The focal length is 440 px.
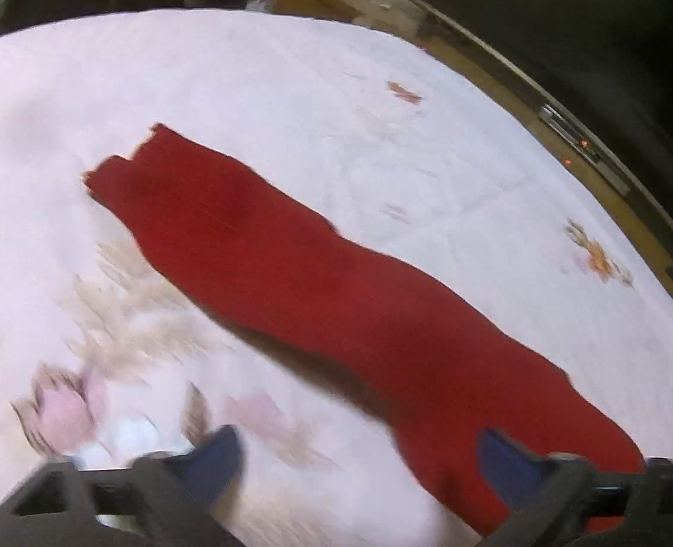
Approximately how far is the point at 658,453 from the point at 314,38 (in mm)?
487

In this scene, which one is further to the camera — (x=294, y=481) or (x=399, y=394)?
(x=399, y=394)

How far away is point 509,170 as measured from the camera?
1.328 ft

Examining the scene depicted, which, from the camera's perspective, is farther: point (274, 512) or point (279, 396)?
point (279, 396)

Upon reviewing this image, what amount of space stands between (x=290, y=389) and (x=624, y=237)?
47.8cm

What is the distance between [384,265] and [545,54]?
0.911 meters

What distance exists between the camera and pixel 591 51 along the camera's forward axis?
0.757 meters

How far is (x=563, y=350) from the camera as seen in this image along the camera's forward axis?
267 mm

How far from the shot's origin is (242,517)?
13.1 cm

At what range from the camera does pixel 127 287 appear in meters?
0.169

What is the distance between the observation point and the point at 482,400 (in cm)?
18.7

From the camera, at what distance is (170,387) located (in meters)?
0.151

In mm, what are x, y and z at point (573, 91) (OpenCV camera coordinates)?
(510, -418, 822)

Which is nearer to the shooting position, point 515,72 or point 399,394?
point 399,394

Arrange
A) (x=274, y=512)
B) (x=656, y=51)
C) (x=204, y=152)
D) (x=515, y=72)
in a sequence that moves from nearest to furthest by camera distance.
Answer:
1. (x=274, y=512)
2. (x=204, y=152)
3. (x=656, y=51)
4. (x=515, y=72)

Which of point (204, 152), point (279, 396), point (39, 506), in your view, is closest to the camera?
point (39, 506)

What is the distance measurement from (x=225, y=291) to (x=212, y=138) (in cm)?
11.2

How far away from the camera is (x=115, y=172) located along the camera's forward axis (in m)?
0.198

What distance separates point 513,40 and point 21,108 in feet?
3.264

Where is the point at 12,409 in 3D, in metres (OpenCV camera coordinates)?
(-0.115, 0.043, 0.120)

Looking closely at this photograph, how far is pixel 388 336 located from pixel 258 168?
4.93 inches

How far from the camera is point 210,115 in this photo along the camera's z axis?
0.260m

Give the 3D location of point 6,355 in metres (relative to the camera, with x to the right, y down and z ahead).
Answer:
(-0.123, 0.026, 0.130)
